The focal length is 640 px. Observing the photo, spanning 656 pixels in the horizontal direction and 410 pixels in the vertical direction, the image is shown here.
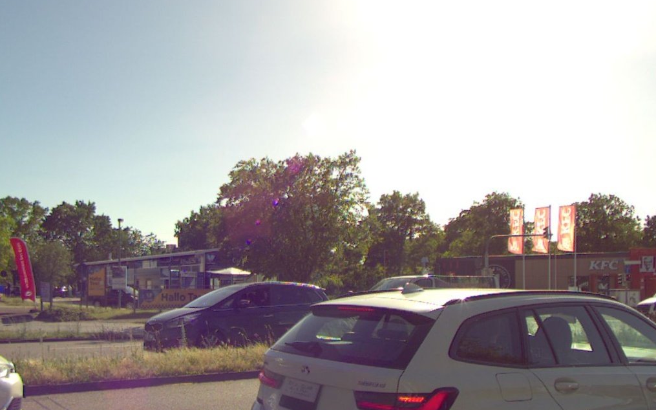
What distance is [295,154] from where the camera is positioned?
33.7 metres

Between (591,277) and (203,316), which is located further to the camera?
(591,277)

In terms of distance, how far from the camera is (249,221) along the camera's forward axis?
3100cm

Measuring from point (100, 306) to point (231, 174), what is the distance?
9.67 m

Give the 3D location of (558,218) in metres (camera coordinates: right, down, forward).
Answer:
(19.92, 1.35, 60.89)

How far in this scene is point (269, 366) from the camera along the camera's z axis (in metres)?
4.04

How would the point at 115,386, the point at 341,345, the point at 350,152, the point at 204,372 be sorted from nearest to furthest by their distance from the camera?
1. the point at 341,345
2. the point at 115,386
3. the point at 204,372
4. the point at 350,152

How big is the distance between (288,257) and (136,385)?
22.4m

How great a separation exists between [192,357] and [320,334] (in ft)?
20.6

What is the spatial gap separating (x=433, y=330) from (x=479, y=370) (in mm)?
330

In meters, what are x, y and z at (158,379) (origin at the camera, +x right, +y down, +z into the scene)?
(-2.44, 2.40, 8.78)

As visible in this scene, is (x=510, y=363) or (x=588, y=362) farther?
(x=588, y=362)

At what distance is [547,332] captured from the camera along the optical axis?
169 inches

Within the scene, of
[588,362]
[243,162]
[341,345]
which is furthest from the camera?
[243,162]

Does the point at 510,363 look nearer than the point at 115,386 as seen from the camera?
Yes

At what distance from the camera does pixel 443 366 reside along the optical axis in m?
3.57

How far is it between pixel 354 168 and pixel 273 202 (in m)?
4.68

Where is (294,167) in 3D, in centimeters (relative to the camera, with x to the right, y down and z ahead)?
(-175, -180, 3266)

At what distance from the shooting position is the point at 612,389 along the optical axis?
4.27 metres

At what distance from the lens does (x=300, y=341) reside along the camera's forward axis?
3920 mm

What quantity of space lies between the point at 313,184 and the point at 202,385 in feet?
79.4

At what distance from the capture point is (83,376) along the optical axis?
8.16 metres

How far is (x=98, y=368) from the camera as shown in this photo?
8.53m
